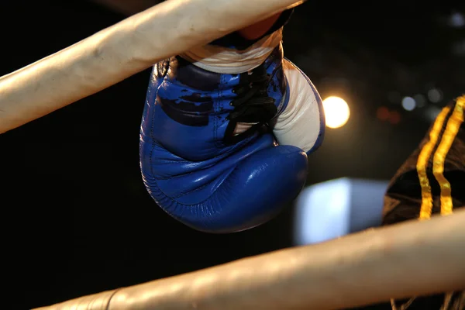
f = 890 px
How much length does the glove knuckle padding @ 225,184 have (inches)? 7.7
